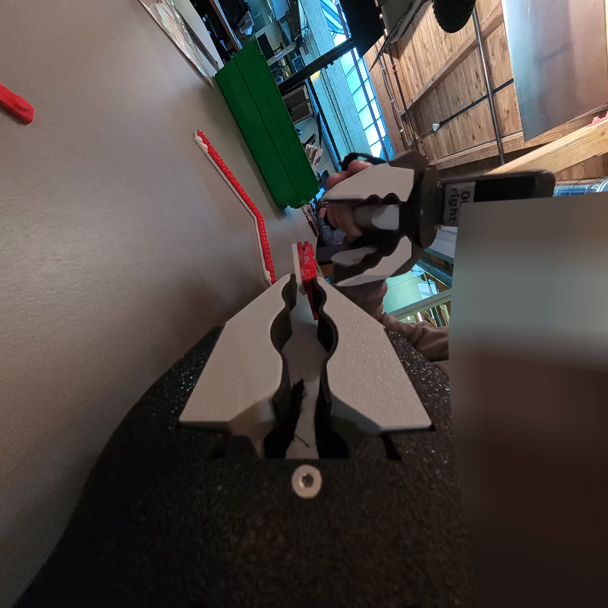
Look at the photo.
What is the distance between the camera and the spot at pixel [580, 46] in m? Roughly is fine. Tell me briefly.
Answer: 1.6 metres.
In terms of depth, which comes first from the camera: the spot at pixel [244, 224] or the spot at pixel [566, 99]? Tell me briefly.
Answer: The spot at pixel [244, 224], by the look of it.
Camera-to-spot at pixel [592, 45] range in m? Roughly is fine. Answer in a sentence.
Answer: The spot at pixel [592, 45] sits about 1.6 metres away.
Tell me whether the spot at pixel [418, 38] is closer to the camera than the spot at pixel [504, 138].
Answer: no
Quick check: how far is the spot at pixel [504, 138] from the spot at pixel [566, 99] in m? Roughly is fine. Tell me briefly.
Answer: Just about 2.0 metres.
